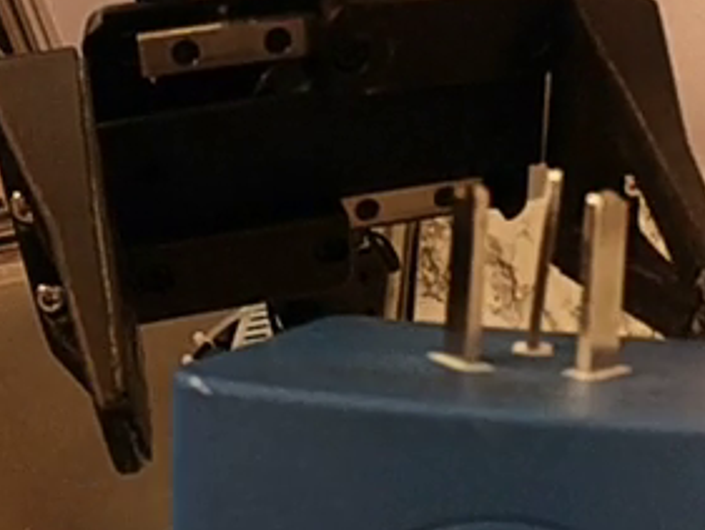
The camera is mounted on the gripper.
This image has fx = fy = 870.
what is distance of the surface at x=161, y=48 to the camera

7.0 inches

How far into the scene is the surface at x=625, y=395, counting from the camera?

2.8 inches

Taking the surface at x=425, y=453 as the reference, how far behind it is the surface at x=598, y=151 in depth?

4.5 inches

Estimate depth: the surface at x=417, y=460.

2.6 inches

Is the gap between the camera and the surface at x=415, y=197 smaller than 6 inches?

no

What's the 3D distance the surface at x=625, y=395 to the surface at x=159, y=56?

5.4 inches

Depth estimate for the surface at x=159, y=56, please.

7.1 inches

